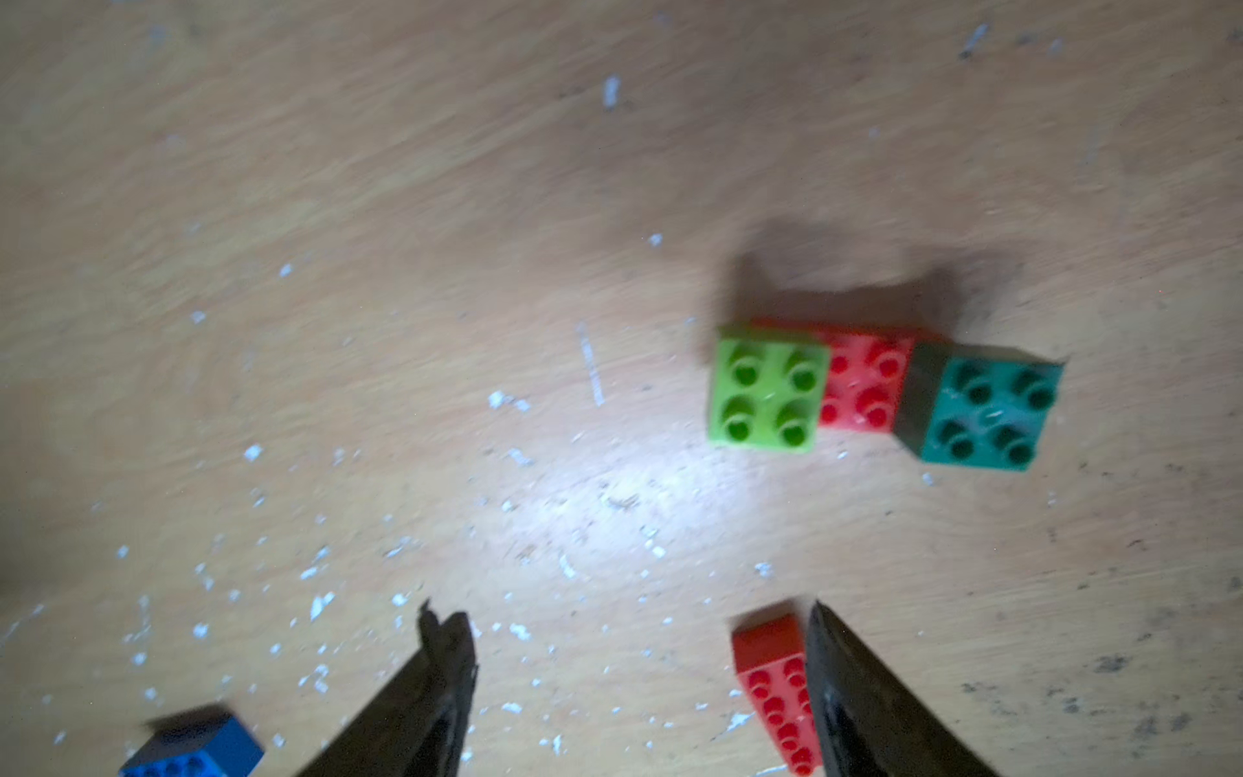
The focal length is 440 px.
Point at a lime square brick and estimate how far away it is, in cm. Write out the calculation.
Location: (770, 365)
Edge pixels: (714, 383), (822, 396)
Size in pixels = sqrt((822 - 714)^2 + (396 - 383)^2) = 109 px
Actual size ≈ 3.1 cm
Depth = focal length * actual size / size in pixels = 440 * 3.1 / 109 = 12.5 cm
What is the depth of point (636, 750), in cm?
23.1
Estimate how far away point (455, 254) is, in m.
0.160
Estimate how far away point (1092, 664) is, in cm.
19.2
